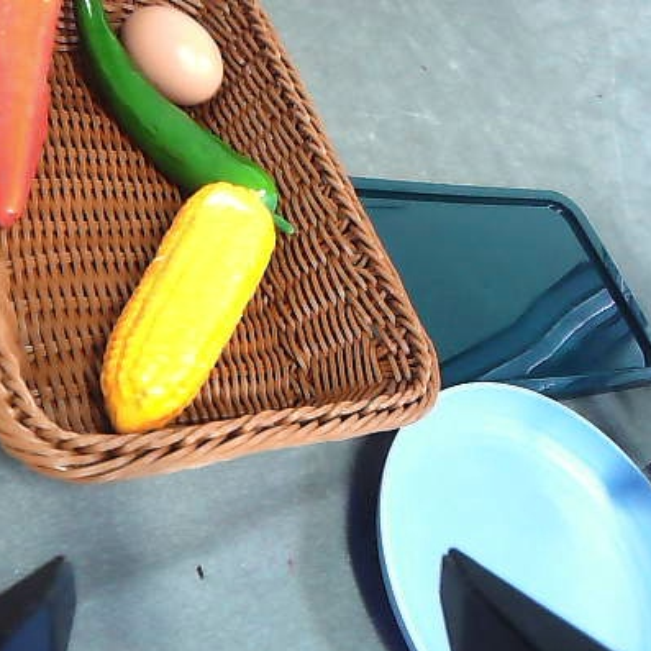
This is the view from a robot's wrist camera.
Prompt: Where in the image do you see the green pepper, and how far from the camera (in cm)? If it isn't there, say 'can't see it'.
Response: (153,120), 38.0 centimeters

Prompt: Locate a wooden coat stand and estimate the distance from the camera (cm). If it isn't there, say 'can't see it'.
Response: can't see it

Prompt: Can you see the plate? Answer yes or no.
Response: Yes.

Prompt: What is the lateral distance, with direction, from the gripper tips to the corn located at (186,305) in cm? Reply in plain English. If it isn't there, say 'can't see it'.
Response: 3.1 centimeters to the left, roughly.

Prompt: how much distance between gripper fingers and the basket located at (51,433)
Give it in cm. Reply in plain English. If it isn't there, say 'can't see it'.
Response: Distance is 13.4 centimeters.

